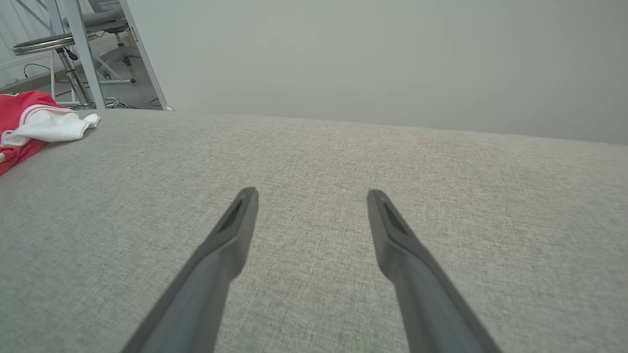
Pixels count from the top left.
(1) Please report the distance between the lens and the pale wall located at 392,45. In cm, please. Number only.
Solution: 45.1
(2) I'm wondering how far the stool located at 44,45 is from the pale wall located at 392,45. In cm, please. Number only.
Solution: 136.2
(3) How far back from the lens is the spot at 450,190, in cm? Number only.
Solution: 20.1
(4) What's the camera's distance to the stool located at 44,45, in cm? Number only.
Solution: 99.0
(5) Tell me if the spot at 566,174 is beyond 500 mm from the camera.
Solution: nope
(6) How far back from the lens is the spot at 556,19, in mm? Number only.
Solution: 354
